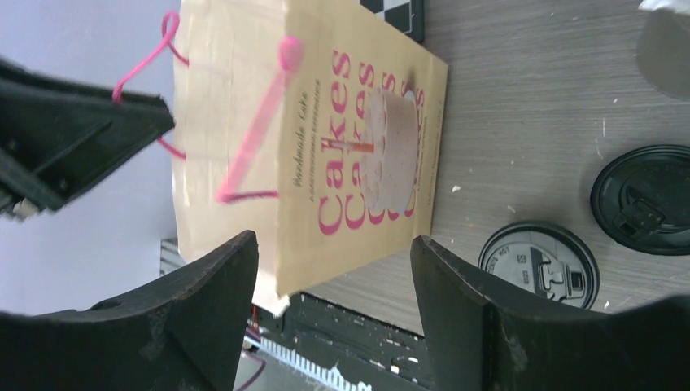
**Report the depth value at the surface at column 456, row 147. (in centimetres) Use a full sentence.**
The depth of the surface at column 456, row 147 is 41.8 centimetres.

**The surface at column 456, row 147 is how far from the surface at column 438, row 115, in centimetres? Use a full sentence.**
The real-world distance between the surface at column 438, row 115 and the surface at column 456, row 147 is approximately 4.4 centimetres.

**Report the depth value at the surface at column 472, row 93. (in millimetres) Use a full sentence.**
From the lens, the surface at column 472, row 93 is about 404 millimetres away.

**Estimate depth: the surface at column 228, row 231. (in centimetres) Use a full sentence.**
Seen from the camera, the surface at column 228, row 231 lies at a depth of 26.1 centimetres.

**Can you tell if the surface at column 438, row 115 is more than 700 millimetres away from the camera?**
Nope

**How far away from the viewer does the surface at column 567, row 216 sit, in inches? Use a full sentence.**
The surface at column 567, row 216 has a depth from the camera of 13.9 inches.

